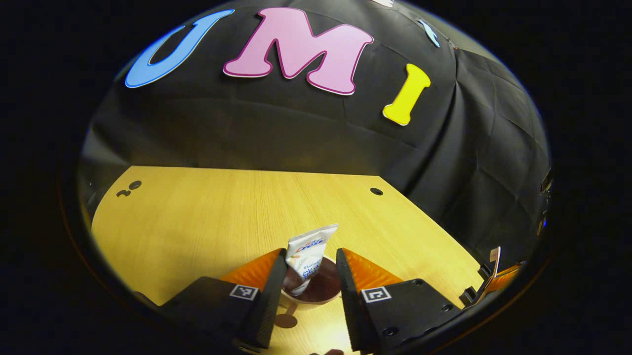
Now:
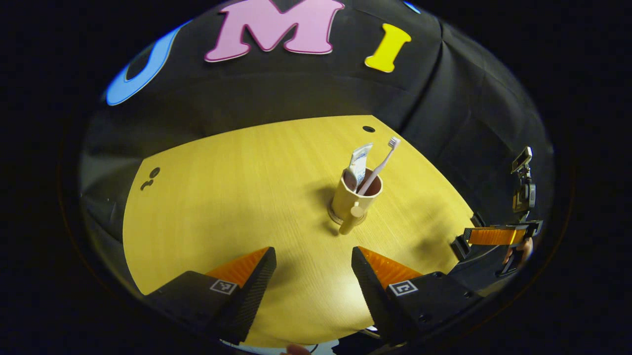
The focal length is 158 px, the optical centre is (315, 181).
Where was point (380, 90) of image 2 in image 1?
[393, 147]
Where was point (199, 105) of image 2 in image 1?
[200, 126]
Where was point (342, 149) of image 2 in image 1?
[346, 207]
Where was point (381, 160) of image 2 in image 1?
[388, 223]
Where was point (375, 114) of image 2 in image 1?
[383, 176]
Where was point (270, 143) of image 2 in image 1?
[266, 191]
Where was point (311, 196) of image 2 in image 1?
hidden
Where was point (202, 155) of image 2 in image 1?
[187, 185]
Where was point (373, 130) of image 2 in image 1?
[381, 193]
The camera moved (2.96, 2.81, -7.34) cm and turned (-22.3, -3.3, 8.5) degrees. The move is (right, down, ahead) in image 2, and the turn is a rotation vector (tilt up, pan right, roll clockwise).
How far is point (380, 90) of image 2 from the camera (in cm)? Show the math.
Match in image 1: (393, 147)
Lens distortion: too large to triangulate
Estimated depth ~ 52.7 cm
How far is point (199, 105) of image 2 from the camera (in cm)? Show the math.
Match in image 1: (200, 126)
Lens distortion: too large to triangulate
Estimated depth ~ 34.2 cm
